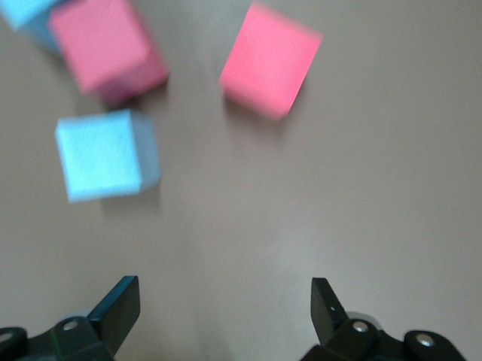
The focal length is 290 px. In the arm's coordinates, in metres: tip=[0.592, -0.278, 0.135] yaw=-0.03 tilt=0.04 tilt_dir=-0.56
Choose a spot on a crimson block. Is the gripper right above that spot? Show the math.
Crimson block: pixel (105, 47)
Spot straight below the gripper: (229, 228)
Error right in the picture ≈ -0.091 m
Error up in the picture ≈ 0.163 m
Picture right, in the arm's axes = (cos(yaw), sin(yaw)) = (cos(-0.03), sin(-0.03)) = (1.000, -0.030)
Picture up, in the arm's axes = (-sin(yaw), cos(yaw)) = (0.030, 1.000)
Move = error right * picture right + error up * picture up = -0.091 * (1.000, -0.030) + 0.163 * (0.030, 1.000) = (-0.086, 0.166) m
Goal = tip + move = (0.592, -0.278) + (-0.086, 0.166) = (0.506, -0.112) m
Length of the move = sqrt((-0.086)^2 + 0.166^2) = 0.187 m
Lined up (within 0.02 m)? 0.187 >= 0.02, so no
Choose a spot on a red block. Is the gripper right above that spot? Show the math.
Red block: pixel (269, 59)
Spot straight below the gripper: (229, 228)
Error right in the picture ≈ 0.036 m
Error up in the picture ≈ 0.152 m
Picture right, in the arm's axes = (cos(yaw), sin(yaw)) = (cos(-0.03), sin(-0.03)) = (1.000, -0.030)
Picture up, in the arm's axes = (-sin(yaw), cos(yaw)) = (0.030, 1.000)
Move = error right * picture right + error up * picture up = 0.036 * (1.000, -0.030) + 0.152 * (0.030, 1.000) = (0.041, 0.151) m
Goal = tip + move = (0.592, -0.278) + (0.041, 0.151) = (0.633, -0.127) m
Length of the move = sqrt(0.041^2 + 0.151^2) = 0.156 m
Lined up (within 0.02 m)? 0.156 >= 0.02, so no
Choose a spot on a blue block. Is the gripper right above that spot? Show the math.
Blue block: pixel (102, 155)
Spot straight below the gripper: (229, 228)
Error right in the picture ≈ -0.099 m
Error up in the picture ≈ 0.080 m
Picture right, in the arm's axes = (cos(yaw), sin(yaw)) = (cos(-0.03), sin(-0.03)) = (1.000, -0.030)
Picture up, in the arm's axes = (-sin(yaw), cos(yaw)) = (0.030, 1.000)
Move = error right * picture right + error up * picture up = -0.099 * (1.000, -0.030) + 0.080 * (0.030, 1.000) = (-0.097, 0.083) m
Goal = tip + move = (0.592, -0.278) + (-0.097, 0.083) = (0.495, -0.195) m
Length of the move = sqrt((-0.097)^2 + 0.083^2) = 0.128 m
Lined up (within 0.02 m)? 0.128 >= 0.02, so no
